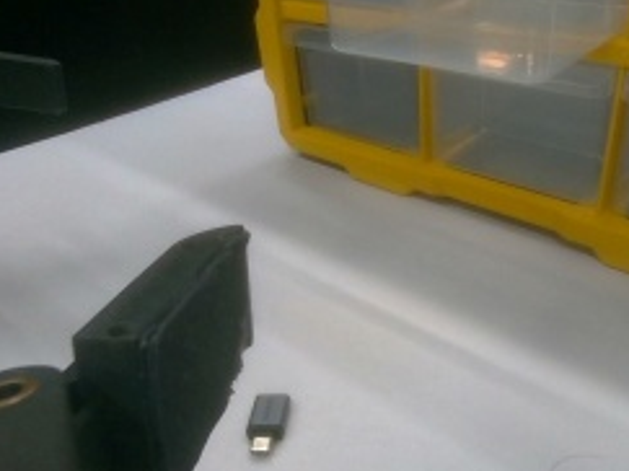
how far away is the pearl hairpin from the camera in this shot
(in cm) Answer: No pearl hairpin in this image
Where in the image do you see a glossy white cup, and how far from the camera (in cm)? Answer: Not in the image
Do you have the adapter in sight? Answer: Yes
